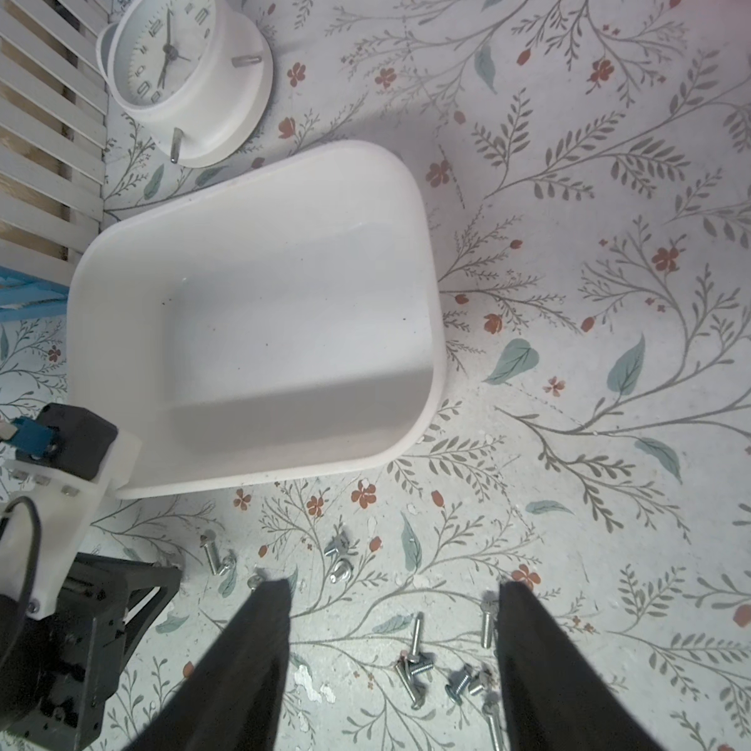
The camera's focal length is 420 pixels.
**Measure the gap from the fingertips to the storage box located at (289, 312). Use centimeters.**
23.4cm.

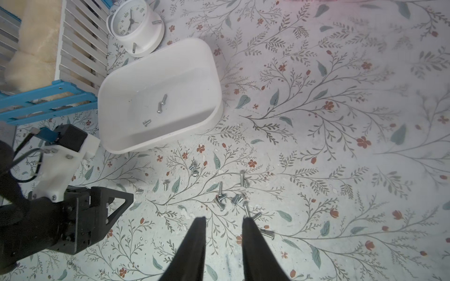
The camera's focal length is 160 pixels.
**Measure the gap from the fingertips to the white plastic storage box located at (122, 80). Use centimeters.**
35.8cm.

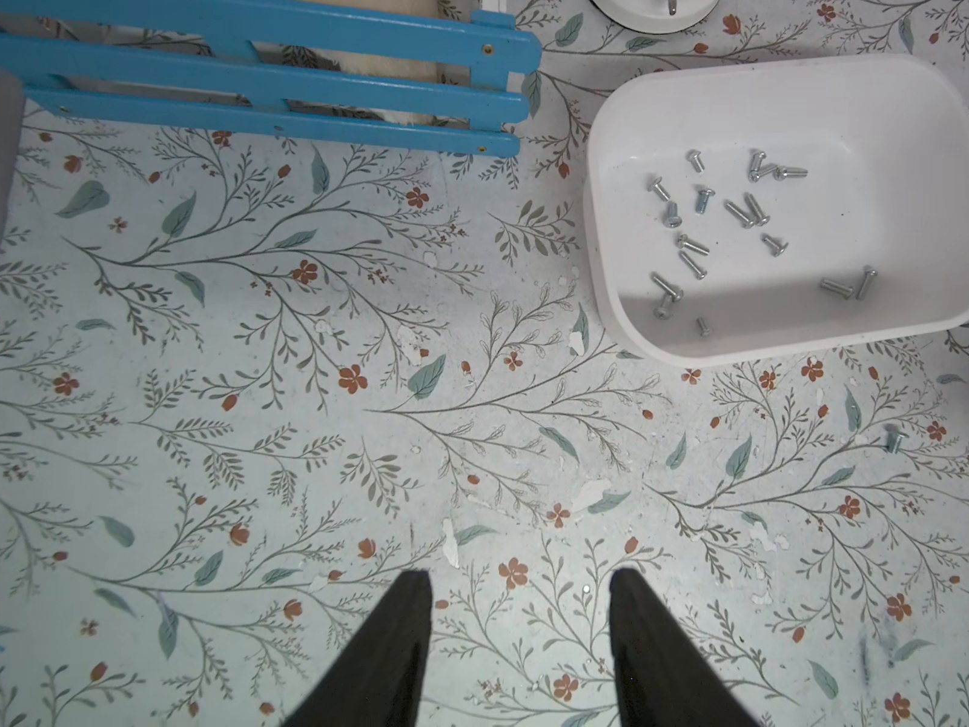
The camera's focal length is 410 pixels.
**Measure the gap from the fingertips to the storage box located at (787, 70). Use centimeters.**
30.0cm.

